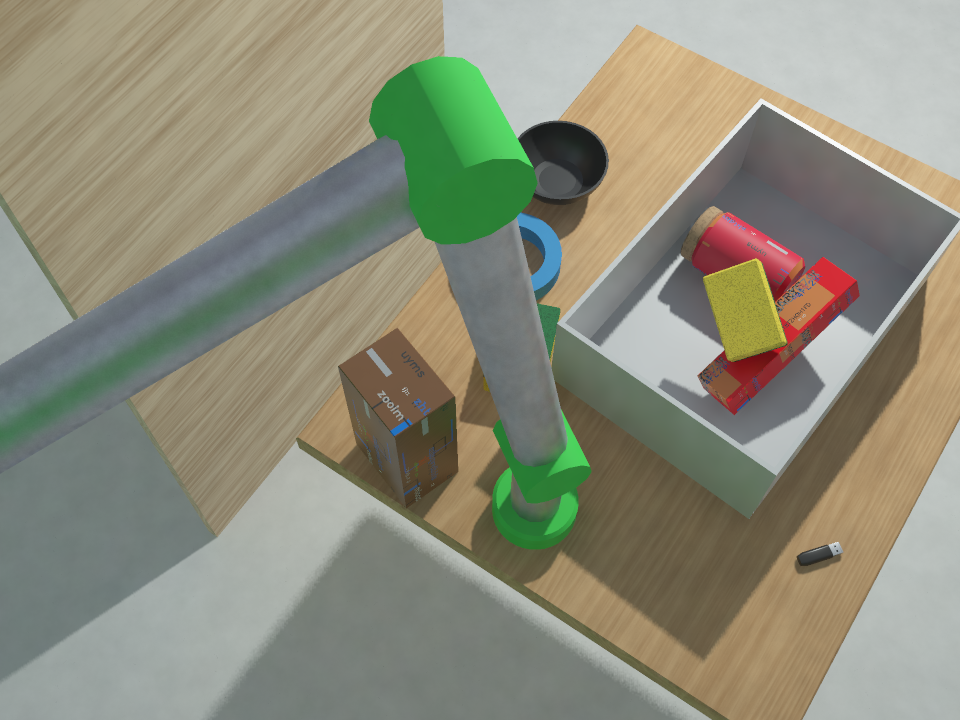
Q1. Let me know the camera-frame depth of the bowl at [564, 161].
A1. 1.37 m

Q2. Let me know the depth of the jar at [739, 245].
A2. 1.23 m

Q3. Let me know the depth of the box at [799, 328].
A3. 1.17 m

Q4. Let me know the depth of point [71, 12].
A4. 1.06 m

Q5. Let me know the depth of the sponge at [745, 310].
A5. 1.15 m

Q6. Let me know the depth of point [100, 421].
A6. 2.13 m

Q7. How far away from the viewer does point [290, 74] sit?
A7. 1.44 m

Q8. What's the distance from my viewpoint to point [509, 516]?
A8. 1.12 m

